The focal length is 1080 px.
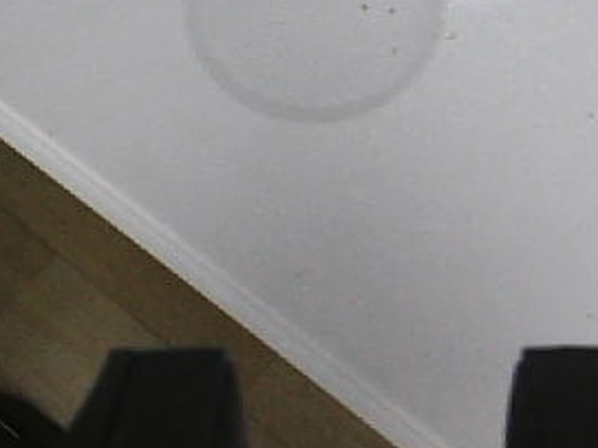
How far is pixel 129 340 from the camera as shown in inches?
46.39

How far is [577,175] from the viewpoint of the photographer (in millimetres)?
366

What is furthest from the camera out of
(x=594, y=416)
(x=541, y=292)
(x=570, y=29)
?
(x=570, y=29)

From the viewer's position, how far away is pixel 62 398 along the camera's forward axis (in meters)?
1.17

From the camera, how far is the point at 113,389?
0.10m

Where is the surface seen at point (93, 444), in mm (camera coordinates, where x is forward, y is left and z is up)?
(97, 18, -19)

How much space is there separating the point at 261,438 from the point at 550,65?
0.82m

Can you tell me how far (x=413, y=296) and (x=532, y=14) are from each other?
112 mm

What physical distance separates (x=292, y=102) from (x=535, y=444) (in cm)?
28.3

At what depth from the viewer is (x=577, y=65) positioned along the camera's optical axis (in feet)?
1.23

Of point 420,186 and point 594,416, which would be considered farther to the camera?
point 420,186

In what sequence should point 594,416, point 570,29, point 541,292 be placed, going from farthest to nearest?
point 570,29, point 541,292, point 594,416

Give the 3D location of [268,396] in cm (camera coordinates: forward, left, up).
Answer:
(114.5, 3.1, -17.7)

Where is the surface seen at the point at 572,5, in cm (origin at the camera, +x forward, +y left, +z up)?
(38.2, -9.8, 7.8)

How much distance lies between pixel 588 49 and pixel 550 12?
19 mm

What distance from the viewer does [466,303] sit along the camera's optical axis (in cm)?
35.6

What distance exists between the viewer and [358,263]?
1.181ft

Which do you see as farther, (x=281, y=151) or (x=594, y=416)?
(x=281, y=151)

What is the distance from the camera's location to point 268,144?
37.2cm

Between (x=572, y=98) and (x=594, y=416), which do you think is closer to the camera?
(x=594, y=416)

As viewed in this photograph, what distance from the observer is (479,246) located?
360 mm

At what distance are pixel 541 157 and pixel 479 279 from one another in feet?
0.16

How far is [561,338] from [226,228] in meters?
0.12
